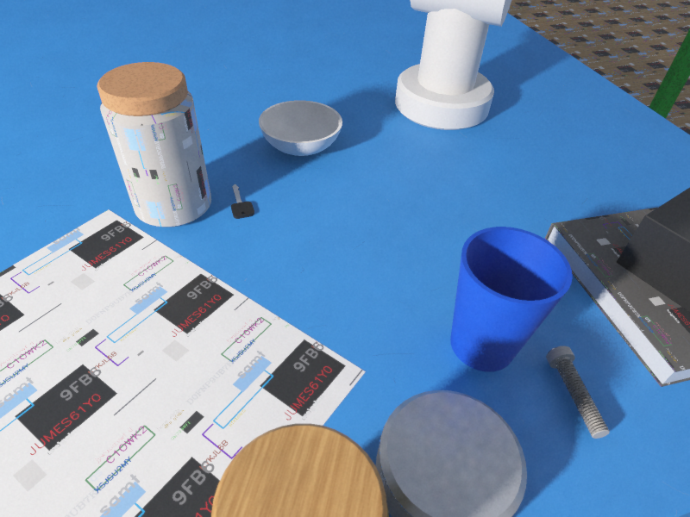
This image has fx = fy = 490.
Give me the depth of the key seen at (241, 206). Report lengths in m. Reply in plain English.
The key seen at (241, 206) lies at roughly 0.481m from the camera.
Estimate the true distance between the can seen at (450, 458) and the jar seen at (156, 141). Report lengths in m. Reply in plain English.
The straight-line distance between the can seen at (450, 458) and the jar seen at (156, 141) is 0.314m.
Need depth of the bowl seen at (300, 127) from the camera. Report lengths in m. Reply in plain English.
From where the picture was taken, the bowl seen at (300, 127) is about 0.583m away.
